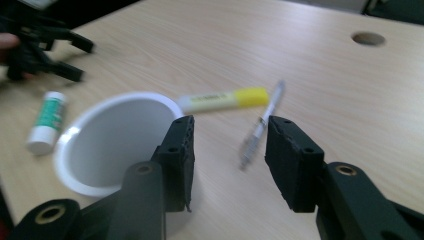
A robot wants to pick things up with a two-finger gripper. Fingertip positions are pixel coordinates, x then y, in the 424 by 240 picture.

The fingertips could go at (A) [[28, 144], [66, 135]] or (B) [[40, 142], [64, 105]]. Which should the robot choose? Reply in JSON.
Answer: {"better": "A", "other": "too_narrow"}

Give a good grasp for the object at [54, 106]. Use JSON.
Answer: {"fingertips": [[27, 130], [77, 115]]}

